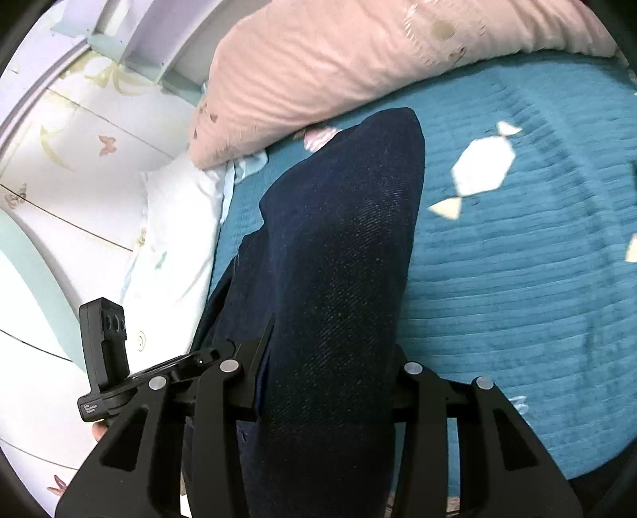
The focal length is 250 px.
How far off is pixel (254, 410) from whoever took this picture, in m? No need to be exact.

roughly 0.06 m

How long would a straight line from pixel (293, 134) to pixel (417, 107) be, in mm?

roughly 251 mm

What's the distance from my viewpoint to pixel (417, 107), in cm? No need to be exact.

roughly 27 cm

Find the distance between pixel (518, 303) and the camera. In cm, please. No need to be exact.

roughly 15 cm

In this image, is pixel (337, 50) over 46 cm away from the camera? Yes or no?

no

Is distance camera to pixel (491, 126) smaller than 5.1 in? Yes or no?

no

